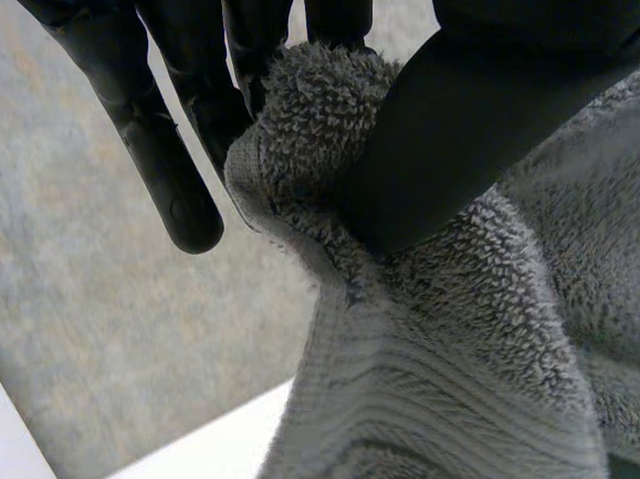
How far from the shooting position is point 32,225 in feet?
1.999

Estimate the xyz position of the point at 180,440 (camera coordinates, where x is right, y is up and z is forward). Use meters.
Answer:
(-0.213, -0.309, 0.660)

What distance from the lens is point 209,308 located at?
2.199 feet

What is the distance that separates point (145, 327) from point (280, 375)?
0.730 feet

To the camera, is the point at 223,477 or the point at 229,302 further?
the point at 229,302

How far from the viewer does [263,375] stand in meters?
0.695

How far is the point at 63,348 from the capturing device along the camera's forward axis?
62.7cm

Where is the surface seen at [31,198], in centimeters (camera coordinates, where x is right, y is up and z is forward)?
(-40.7, 5.8, 60.7)

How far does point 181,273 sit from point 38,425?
0.297 m

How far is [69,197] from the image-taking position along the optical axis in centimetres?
61.7

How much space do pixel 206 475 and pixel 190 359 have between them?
177mm

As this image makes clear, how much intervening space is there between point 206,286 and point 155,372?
0.151m

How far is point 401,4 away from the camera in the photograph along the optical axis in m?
0.712

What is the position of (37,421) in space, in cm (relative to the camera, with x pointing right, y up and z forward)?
(-40.8, -26.3, 62.2)

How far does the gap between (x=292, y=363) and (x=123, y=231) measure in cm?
33.1

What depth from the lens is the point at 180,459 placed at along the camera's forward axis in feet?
1.986

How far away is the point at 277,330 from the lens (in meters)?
0.696

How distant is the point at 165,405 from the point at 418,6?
763 millimetres

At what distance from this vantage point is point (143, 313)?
64.9 cm
